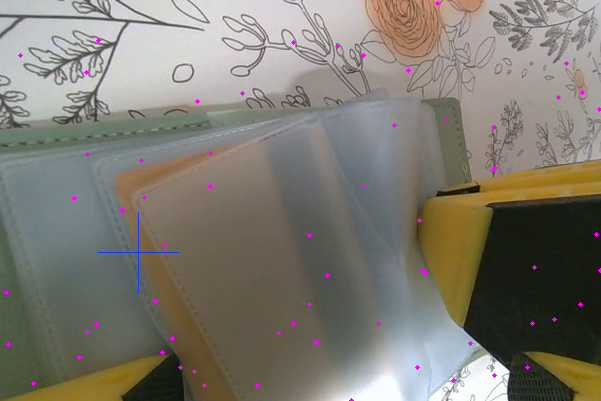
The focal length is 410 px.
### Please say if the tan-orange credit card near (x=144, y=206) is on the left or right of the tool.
Left, no doubt.

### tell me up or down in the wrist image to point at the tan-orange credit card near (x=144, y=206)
The gripper should go up.

